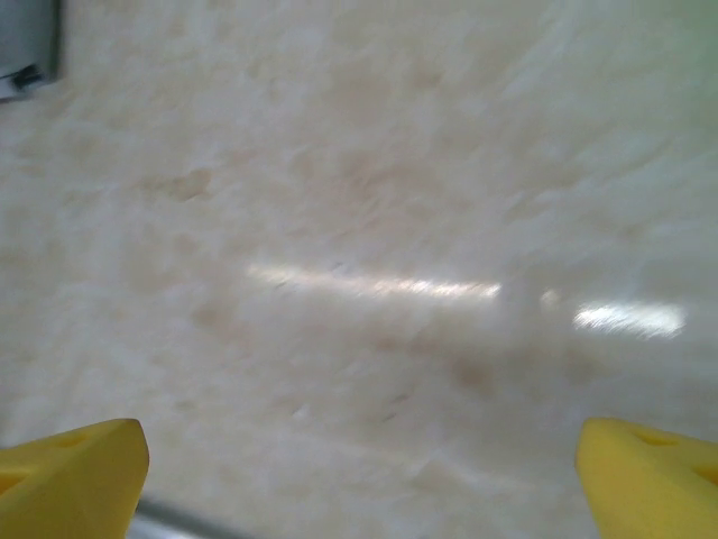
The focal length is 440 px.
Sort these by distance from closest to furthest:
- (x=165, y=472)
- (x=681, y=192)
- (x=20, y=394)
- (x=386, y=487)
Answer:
(x=681, y=192) < (x=386, y=487) < (x=165, y=472) < (x=20, y=394)

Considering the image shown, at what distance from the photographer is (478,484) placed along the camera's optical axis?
29.2cm

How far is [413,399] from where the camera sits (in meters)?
0.309

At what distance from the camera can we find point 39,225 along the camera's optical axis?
444mm

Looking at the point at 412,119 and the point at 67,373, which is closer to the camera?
the point at 412,119

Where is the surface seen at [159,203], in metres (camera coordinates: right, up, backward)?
(-0.178, 0.063, -0.393)

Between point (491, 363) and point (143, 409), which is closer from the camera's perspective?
point (491, 363)

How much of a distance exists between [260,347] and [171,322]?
0.092 m

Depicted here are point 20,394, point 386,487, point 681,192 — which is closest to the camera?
point 681,192

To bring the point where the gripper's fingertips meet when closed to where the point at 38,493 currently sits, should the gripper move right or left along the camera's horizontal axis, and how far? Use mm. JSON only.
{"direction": "left", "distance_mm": 48}

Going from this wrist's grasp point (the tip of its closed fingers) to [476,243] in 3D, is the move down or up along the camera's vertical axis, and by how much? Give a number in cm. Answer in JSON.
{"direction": "up", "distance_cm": 5.7}

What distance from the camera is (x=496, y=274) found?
0.296m

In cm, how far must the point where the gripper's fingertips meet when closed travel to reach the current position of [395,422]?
23.1

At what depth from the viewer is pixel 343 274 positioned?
33.1 cm

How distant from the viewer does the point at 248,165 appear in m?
0.364

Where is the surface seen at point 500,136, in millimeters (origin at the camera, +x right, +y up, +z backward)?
(96, 94, -299)

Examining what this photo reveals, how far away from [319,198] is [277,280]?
0.237 feet

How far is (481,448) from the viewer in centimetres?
29.2

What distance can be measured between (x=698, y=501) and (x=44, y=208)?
53.8cm

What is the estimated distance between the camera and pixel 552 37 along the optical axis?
291 mm

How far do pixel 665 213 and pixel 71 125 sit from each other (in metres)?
0.516

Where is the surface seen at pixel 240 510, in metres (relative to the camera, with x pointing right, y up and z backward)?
(-0.095, -0.189, -0.350)

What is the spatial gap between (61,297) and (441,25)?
16.57 inches

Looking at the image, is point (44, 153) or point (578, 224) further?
point (44, 153)

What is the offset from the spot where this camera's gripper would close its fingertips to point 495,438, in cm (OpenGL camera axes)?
(8.9, -7.3, -19.7)

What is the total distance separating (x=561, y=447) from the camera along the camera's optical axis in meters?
0.277

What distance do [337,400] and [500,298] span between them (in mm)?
140
